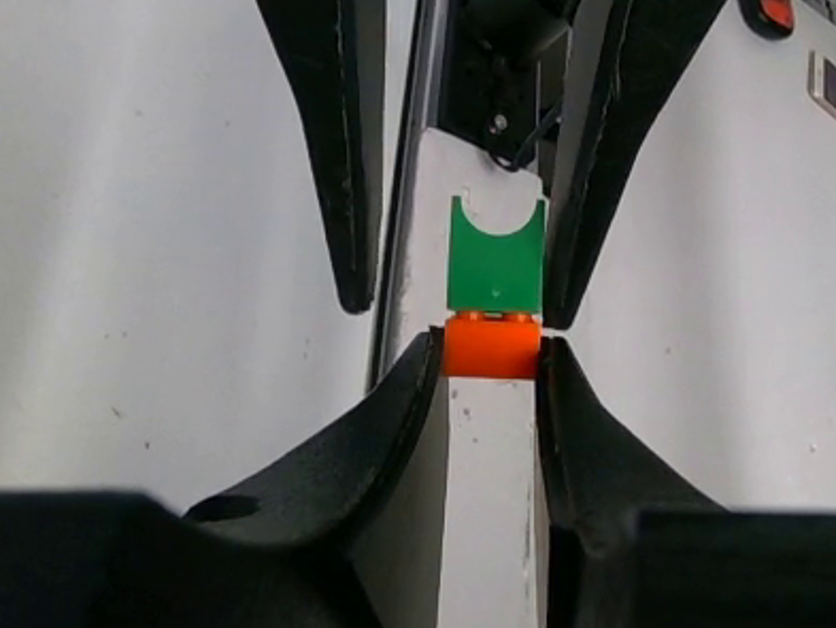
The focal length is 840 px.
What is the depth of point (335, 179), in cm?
12.9
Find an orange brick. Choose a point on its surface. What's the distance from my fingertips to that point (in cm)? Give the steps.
Where the fingertips would meet: at (493, 351), depth ≈ 14.9 cm
Orange brick: at (490, 345), depth ≈ 13.5 cm
Forward = object depth - fingertip depth = 13.5 - 14.9 = -1.4 cm
Right of the fingertips ≈ 0.0 cm
Down from the fingertips ≈ -0.3 cm
Straight-line distance = sqrt(forward^2 + right^2 + down^2) = sqrt((-1.4)^2 + 0.0^2 + (-0.3)^2) = 1.4 cm
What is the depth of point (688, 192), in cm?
66.8
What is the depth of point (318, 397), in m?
0.402
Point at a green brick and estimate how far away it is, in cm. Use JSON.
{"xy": [498, 254], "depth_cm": 14.1}
